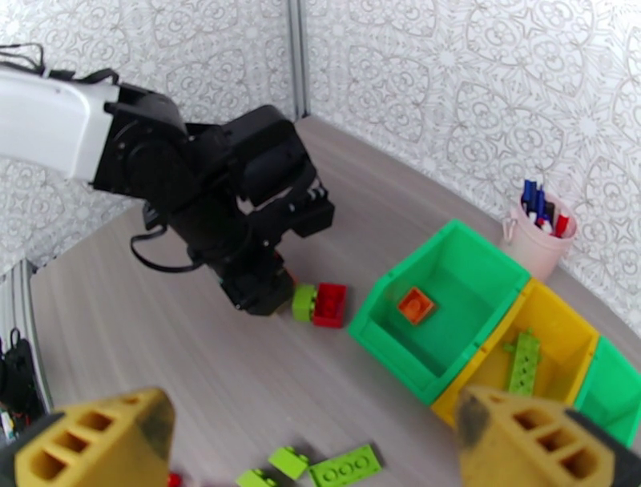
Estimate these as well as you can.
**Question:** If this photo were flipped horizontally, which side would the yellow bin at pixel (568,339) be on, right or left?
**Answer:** Left.

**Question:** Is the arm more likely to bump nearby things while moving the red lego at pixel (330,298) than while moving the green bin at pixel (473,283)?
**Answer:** No.

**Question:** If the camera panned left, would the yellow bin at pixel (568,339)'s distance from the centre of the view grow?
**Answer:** Yes.

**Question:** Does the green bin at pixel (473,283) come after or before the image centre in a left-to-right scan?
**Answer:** After.

